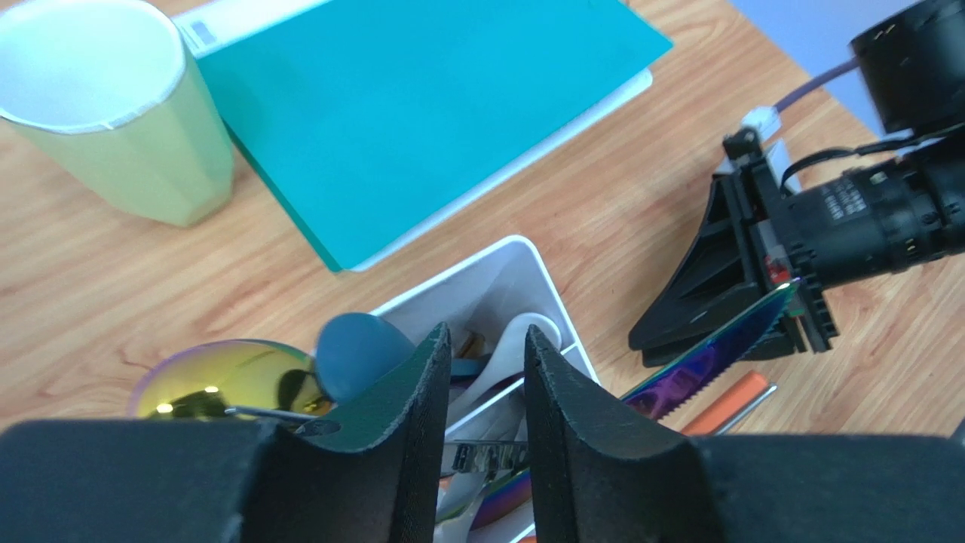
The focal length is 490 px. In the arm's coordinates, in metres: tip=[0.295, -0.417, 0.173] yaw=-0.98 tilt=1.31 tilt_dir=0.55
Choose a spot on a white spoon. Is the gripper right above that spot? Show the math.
White spoon: at (503, 366)
Spot straight below the gripper: (467, 381)
Gap right in the picture ≈ 0.015 m
Gap up in the picture ≈ 0.007 m
Picture right, in the arm's axes = (cos(yaw), sin(yaw)) = (cos(-0.98), sin(-0.98)) = (0.557, -0.830)
Picture up, in the arm's axes = (-sin(yaw), cos(yaw)) = (0.830, 0.557)
Move = gap right * picture right + gap up * picture up = 0.015 * (0.557, -0.830) + 0.007 * (0.830, 0.557) = (0.014, -0.009) m
Target = tip + move = (0.295, -0.417) + (0.014, -0.009) = (0.309, -0.426) m
Length of the move = sqrt(0.014^2 + (-0.009)^2) = 0.017 m
Lined up (within 0.02 m)? 0.017 < 0.02, so yes
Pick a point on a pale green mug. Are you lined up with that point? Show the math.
Pale green mug: at (105, 96)
Spot straight below the gripper: (467, 381)
Gap right in the picture ≈ -0.205 m
Gap up in the picture ≈ 0.158 m
Picture right, in the arm's axes = (cos(yaw), sin(yaw)) = (cos(-0.98), sin(-0.98)) = (0.557, -0.830)
Picture up, in the arm's axes = (-sin(yaw), cos(yaw)) = (0.830, 0.557)
Move = gap right * picture right + gap up * picture up = -0.205 * (0.557, -0.830) + 0.158 * (0.830, 0.557) = (0.017, 0.258) m
Target = tip + move = (0.295, -0.417) + (0.017, 0.258) = (0.312, -0.159) m
Length of the move = sqrt(0.017^2 + 0.258^2) = 0.259 m
Lined up (within 0.02 m)? 0.259 >= 0.02, so no
